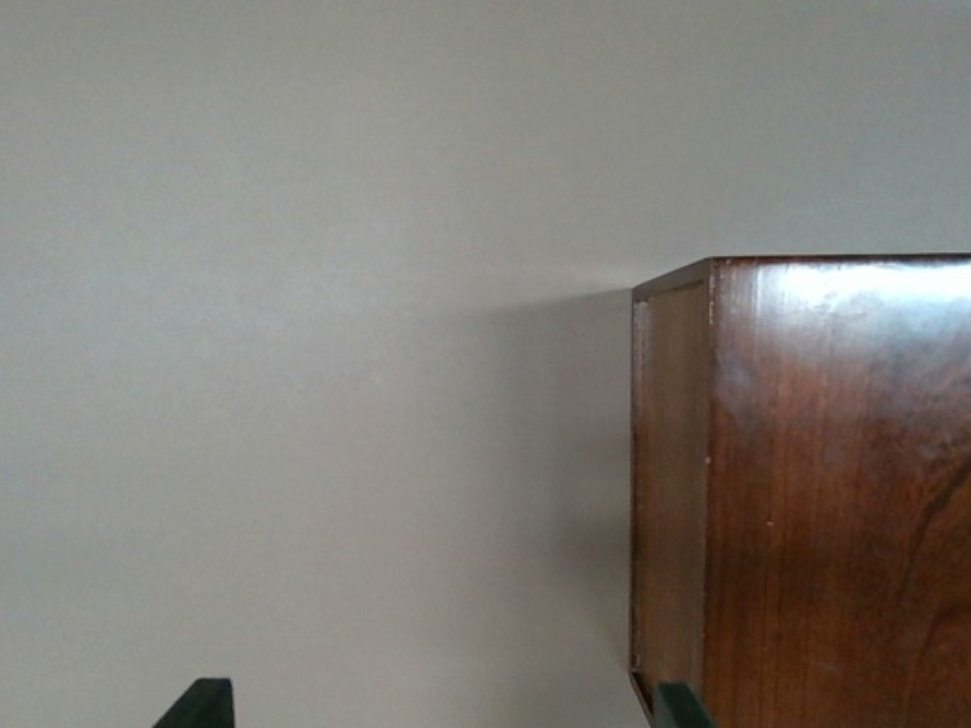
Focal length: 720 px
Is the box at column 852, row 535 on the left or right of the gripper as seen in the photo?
I'd say right.
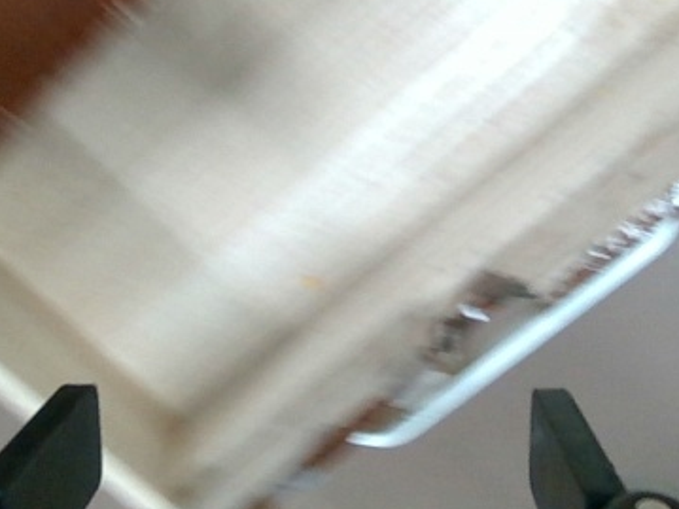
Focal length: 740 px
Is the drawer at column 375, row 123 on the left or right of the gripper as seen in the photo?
I'd say right.
